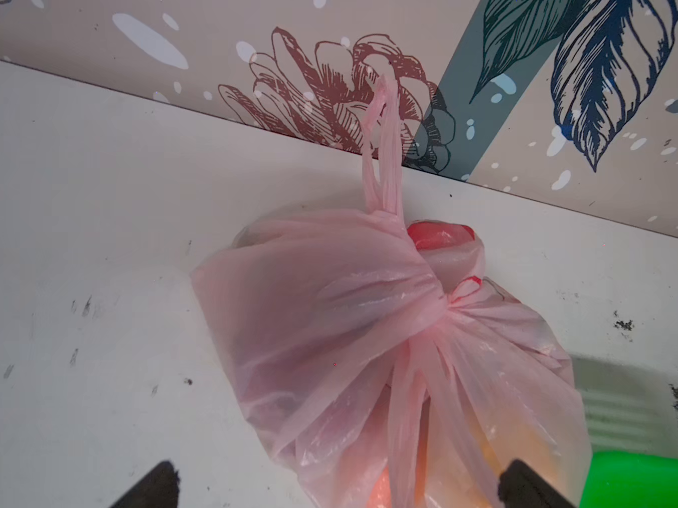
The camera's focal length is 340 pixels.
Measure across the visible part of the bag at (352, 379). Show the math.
True size ~ 18.1 cm
Opposite edges: (260, 439), (498, 286)
Size in the image = sqrt((498 - 260)**2 + (439 - 286)**2) = 283 px
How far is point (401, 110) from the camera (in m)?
0.36
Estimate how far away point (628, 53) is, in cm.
30.1
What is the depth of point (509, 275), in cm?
37.9
